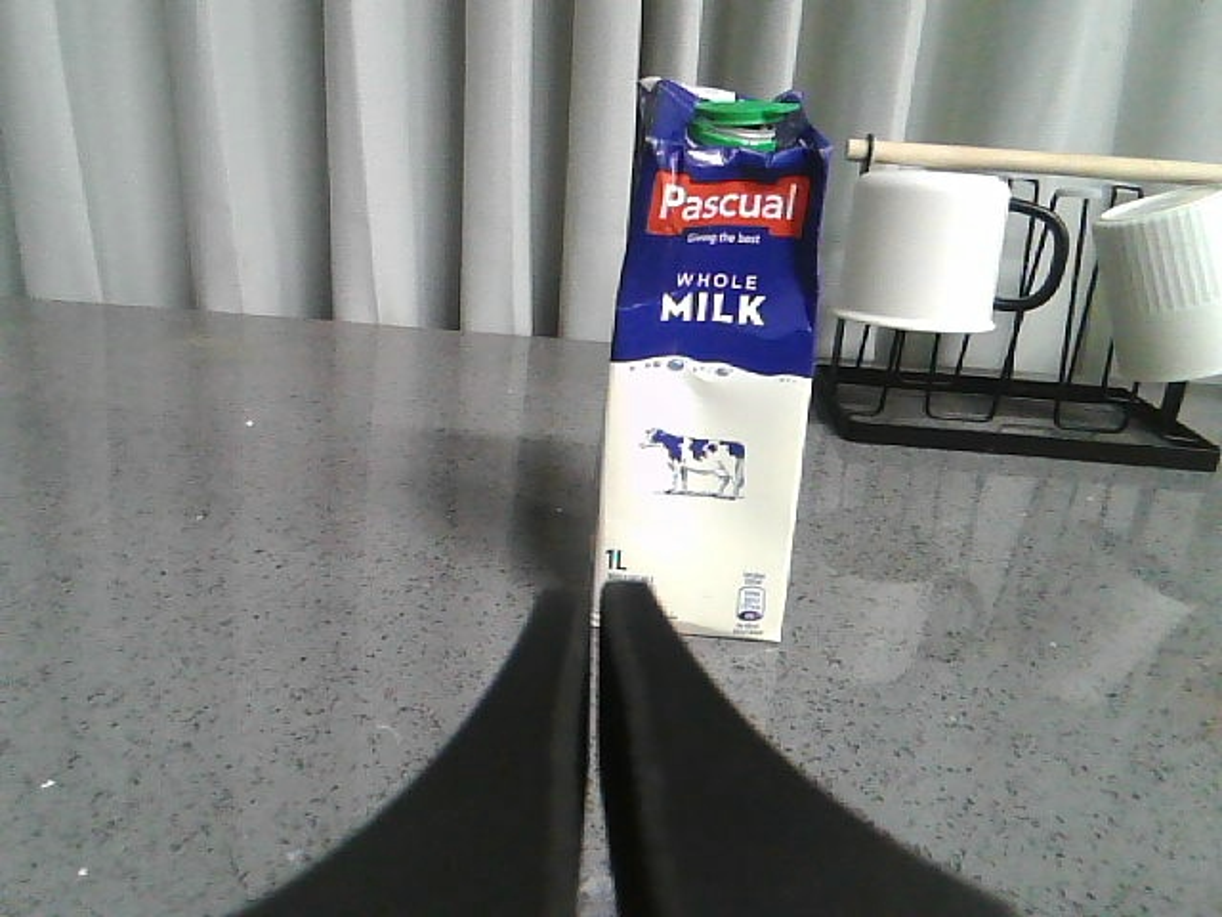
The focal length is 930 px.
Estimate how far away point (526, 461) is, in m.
0.514
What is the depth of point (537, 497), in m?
0.468
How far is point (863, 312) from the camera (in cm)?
54.9
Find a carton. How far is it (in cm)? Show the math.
Location: (711, 362)
Edges: (685, 630), (738, 95)
Apparent size = sqrt((738 - 685)^2 + (630 - 95)^2) = 538 px
True size: about 19.2 cm
Distance = focal length * true size / apparent size = 930 * 19.2 / 538 = 33.2 cm
